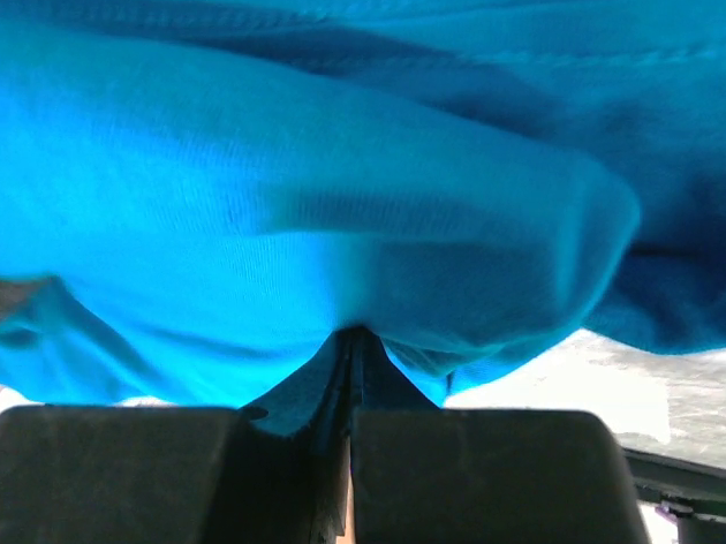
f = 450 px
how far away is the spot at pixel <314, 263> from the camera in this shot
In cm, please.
10.2 centimeters or so.
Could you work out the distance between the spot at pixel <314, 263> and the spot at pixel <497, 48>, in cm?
Somewhere around 5.7 centimeters.
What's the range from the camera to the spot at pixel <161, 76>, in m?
Looks like 0.072 meters.
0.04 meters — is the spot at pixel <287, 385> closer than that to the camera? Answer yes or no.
no
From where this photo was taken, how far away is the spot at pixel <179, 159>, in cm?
About 8.1 centimeters.
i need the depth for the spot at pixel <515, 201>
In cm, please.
Roughly 7.6 centimeters from the viewpoint.
